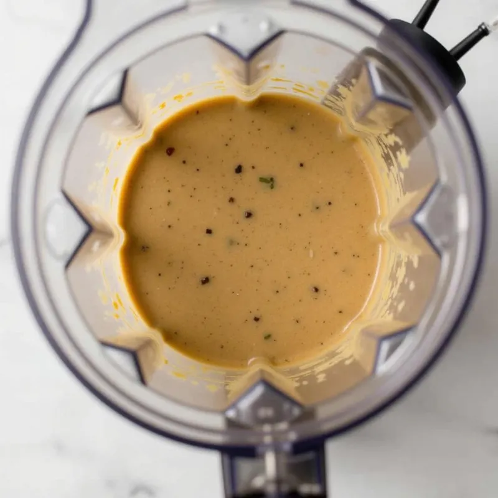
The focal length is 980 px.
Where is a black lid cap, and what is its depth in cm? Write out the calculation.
Location: (429, 51)
Opposite edges: (390, 19), (465, 81)
Apparent size = sqrt((465 - 390)**2 + (81 - 19)**2) = 97 px
True size ~ 3.6 cm
Distance from the camera = focal length * true size / apparent size = 980 * 3.6 / 97 = 36.4 cm
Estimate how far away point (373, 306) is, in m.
0.409
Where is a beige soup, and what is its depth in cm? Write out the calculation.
Location: (250, 231)
Opposite edges: (235, 365), (267, 94)
Apparent size = sqrt((267 - 235)**2 + (365 - 94)**2) = 273 px
True size ~ 11.3 cm
Distance from the camera = focal length * true size / apparent size = 980 * 11.3 / 273 = 40.6 cm
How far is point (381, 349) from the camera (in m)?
0.373
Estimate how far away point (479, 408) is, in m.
0.418
